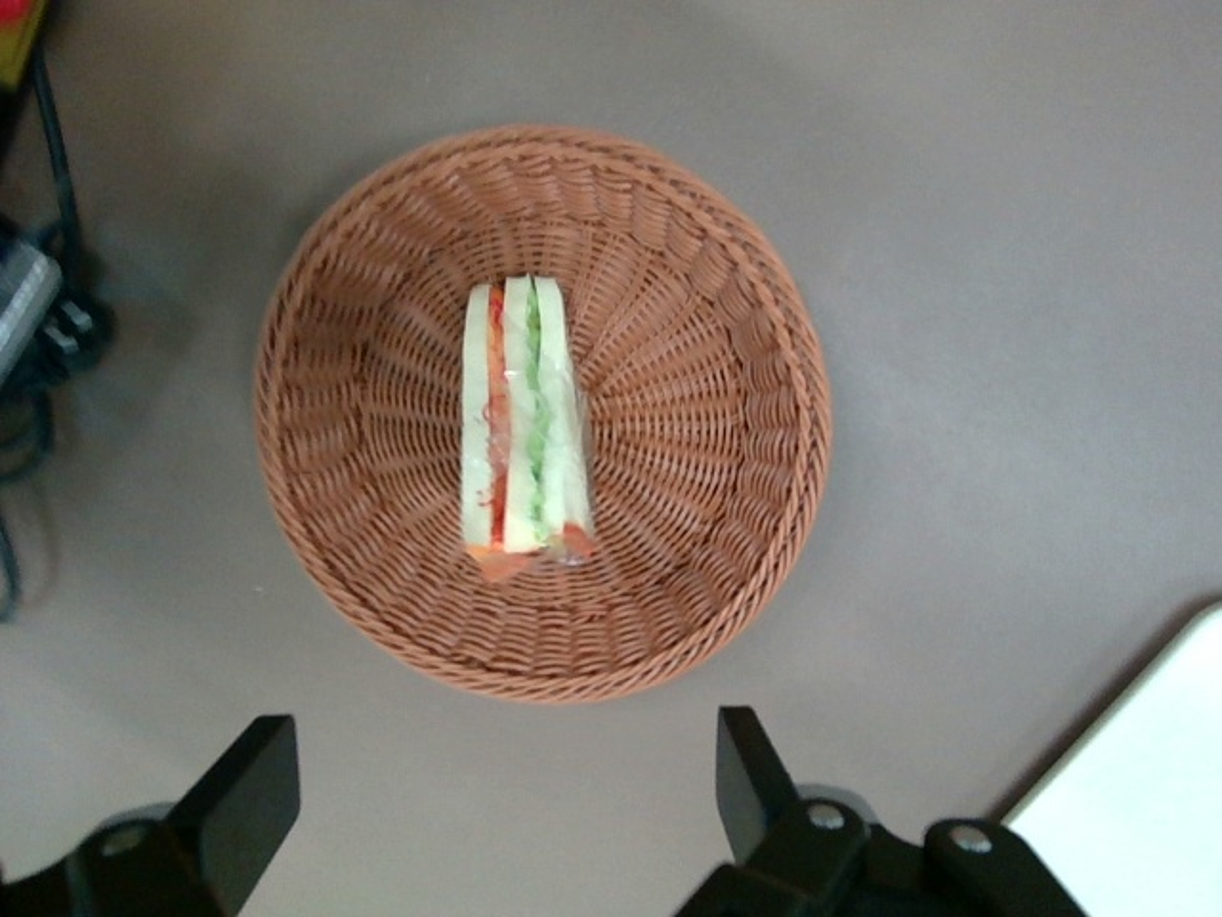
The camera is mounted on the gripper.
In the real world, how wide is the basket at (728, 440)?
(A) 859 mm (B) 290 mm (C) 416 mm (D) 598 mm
B
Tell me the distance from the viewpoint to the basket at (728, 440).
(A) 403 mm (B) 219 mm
A
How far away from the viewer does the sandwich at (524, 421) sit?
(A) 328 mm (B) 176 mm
A
